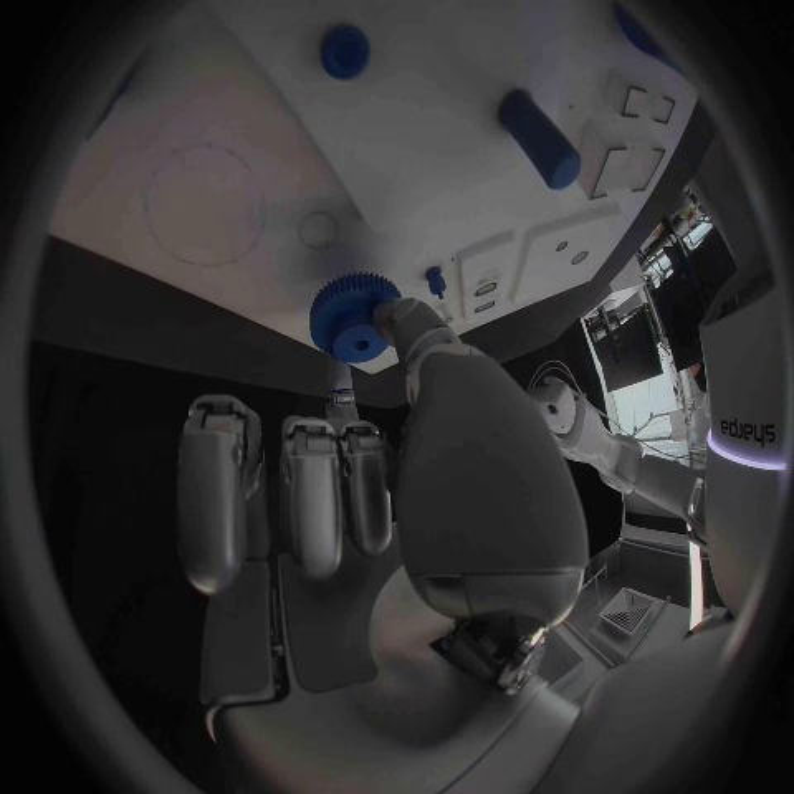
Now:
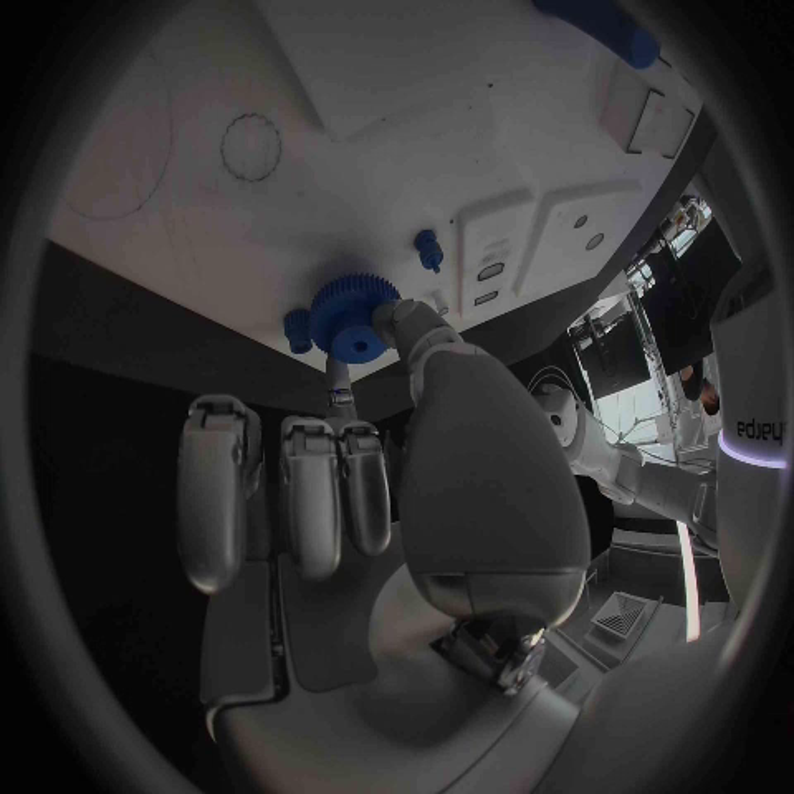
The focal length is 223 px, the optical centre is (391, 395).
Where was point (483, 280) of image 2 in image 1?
[481, 295]
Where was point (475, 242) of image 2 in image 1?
[471, 272]
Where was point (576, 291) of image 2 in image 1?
[574, 294]
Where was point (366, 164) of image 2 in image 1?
[391, 235]
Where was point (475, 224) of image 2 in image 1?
[470, 261]
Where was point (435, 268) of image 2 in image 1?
[440, 295]
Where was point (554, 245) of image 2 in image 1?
[540, 265]
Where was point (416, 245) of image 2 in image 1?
[425, 277]
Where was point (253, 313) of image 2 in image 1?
[306, 326]
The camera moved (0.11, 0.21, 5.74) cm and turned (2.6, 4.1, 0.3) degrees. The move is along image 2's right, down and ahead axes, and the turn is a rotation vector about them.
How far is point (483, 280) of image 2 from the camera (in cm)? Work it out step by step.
In image 1: (481, 295)
Lens distortion: too large to triangulate
Estimated depth: about 16.8 cm
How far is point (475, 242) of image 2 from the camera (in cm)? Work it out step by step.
In image 1: (471, 272)
Lens distortion: too large to triangulate
Estimated depth: about 12.6 cm
